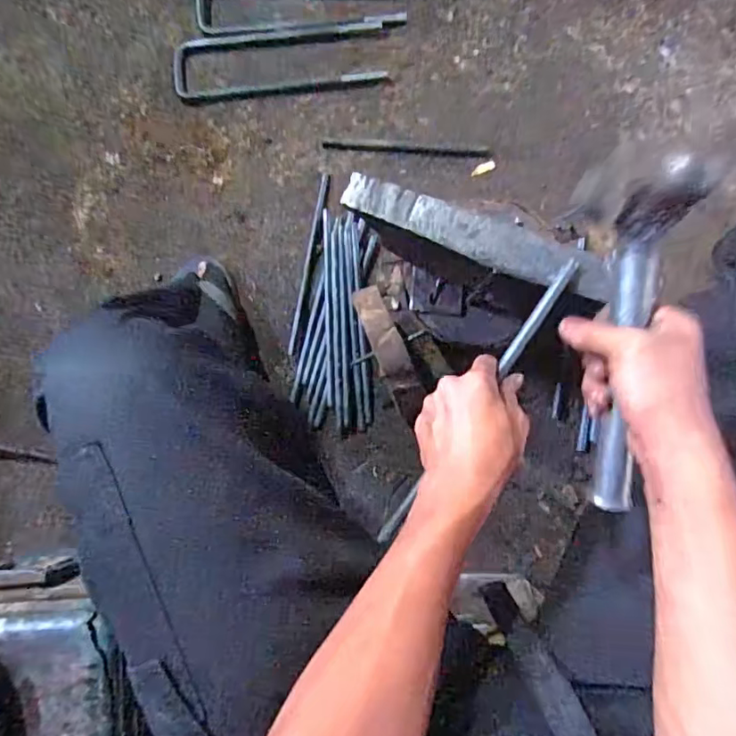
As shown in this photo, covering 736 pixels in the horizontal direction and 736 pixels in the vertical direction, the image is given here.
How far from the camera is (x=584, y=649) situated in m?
0.76

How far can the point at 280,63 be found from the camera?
0.93m

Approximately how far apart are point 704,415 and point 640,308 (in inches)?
3.18

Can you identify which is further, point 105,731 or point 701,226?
point 701,226

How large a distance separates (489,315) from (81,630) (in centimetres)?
52.4

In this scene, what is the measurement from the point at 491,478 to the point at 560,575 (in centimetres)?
49.1

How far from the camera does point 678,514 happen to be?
0.32 m

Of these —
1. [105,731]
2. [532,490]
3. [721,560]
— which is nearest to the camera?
[721,560]

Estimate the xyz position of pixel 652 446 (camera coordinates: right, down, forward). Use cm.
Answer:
(17.2, 4.8, 33.0)

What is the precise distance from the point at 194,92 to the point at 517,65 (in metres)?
0.55

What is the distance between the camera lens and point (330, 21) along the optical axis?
3.075 ft

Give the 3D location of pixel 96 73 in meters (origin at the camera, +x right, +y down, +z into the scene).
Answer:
(-0.473, -0.514, 0.956)

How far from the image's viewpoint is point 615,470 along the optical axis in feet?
1.29

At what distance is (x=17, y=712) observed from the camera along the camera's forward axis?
45.8 centimetres

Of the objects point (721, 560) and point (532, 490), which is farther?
point (532, 490)

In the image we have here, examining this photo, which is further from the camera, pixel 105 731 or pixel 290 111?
pixel 290 111

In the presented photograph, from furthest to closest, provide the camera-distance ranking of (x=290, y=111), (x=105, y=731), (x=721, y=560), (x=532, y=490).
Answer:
1. (x=290, y=111)
2. (x=532, y=490)
3. (x=105, y=731)
4. (x=721, y=560)

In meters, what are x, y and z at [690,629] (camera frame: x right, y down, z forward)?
(0.175, 0.142, 0.299)

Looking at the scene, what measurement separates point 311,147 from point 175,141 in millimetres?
233

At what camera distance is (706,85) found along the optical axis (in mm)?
900

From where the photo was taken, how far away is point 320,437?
2.770 ft

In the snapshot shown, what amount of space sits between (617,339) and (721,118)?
798 millimetres

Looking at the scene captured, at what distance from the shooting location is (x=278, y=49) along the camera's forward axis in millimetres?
929
